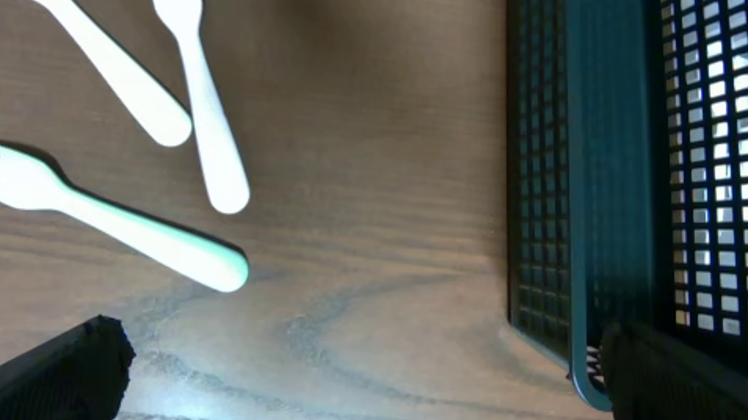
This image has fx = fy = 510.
**Question:** Would you need to slide right to line up with the fork @ column 5, row 173? Yes or no?
**Answer:** No.

**Question:** Can you tell me the distance from the gripper's fingers to the black basket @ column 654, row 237 in centimetres? Leave out the unit.
**Answer:** 29.9

**Question:** If the hand keeps moving straight where it points, how far until the fingertips are level with the fork @ column 5, row 173 in centimetres? Leave out the unit.
**Answer:** 15.5

